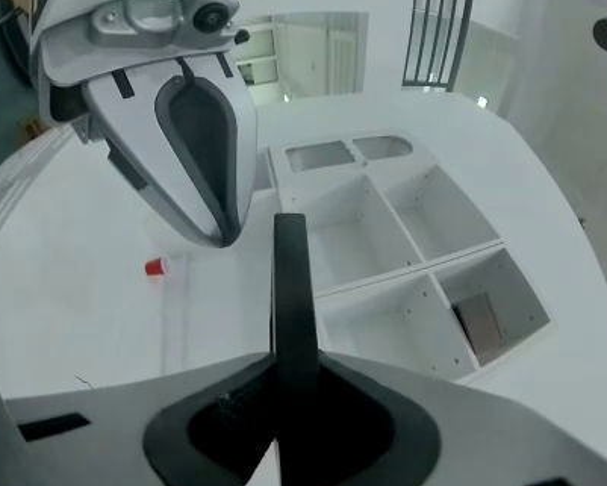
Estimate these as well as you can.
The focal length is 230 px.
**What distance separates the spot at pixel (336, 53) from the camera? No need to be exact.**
Roughly 228 cm from the viewpoint.

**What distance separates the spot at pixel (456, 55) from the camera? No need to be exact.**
Roughly 215 cm from the viewpoint.

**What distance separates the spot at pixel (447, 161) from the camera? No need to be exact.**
Roughly 122 cm from the viewpoint.

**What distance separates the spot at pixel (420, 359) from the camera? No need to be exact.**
Roughly 67 cm from the viewpoint.

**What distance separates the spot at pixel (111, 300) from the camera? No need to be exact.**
Roughly 55 cm from the viewpoint.

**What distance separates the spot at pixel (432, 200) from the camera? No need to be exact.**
Roughly 93 cm from the viewpoint.

